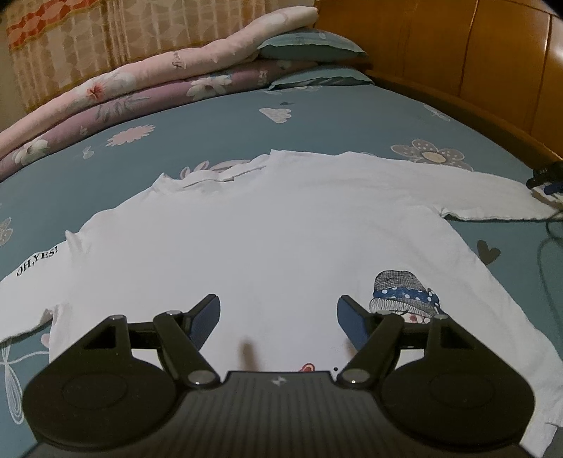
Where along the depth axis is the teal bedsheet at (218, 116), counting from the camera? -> Depth: 0.613 meters.
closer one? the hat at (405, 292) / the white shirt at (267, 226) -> The hat is in front.
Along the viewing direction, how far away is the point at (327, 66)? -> 0.872 meters from the camera.
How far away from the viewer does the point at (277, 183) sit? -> That's 0.348 meters.
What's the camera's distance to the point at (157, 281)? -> The point at (157, 281) sits about 0.237 meters away.
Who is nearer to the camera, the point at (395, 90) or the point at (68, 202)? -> The point at (68, 202) is nearer the lens.
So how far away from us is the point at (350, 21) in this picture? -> It's 0.882 meters away.
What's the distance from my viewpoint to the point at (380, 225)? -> Roughly 0.278 meters from the viewpoint.
